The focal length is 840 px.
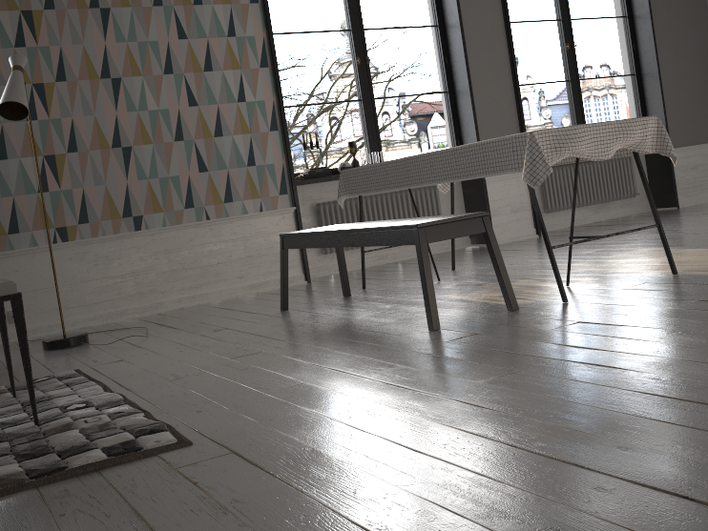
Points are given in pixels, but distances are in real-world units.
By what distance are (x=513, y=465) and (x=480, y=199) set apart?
565 centimetres

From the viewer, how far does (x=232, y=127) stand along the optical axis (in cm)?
625

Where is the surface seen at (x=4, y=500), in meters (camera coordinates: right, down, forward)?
(-0.87, 0.58, 2.14)

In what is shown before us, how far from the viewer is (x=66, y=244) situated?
18.6ft

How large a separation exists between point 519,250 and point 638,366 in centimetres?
412

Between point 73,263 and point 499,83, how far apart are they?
394 centimetres

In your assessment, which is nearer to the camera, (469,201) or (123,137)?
(123,137)

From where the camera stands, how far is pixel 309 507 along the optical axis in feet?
5.79

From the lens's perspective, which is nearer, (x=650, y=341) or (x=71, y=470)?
(x=71, y=470)

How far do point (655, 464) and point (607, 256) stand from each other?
12.2ft

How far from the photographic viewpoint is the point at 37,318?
562cm

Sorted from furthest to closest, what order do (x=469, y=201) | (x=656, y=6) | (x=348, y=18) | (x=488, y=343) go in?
(x=656, y=6) > (x=469, y=201) > (x=348, y=18) > (x=488, y=343)

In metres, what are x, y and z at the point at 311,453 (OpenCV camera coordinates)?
(-0.11, 0.46, 2.12)

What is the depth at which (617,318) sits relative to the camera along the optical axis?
128 inches

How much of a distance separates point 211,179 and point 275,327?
2109 mm

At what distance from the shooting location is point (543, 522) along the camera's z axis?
152cm

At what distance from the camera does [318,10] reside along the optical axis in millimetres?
40660

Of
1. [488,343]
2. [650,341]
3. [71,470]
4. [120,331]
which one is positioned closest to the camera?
[71,470]

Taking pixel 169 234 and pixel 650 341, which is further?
pixel 169 234

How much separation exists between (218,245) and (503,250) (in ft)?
7.40

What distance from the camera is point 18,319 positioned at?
2.80 meters

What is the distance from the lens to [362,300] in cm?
496

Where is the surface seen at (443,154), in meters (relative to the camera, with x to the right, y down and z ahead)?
(0.46, -0.57, 4.36)
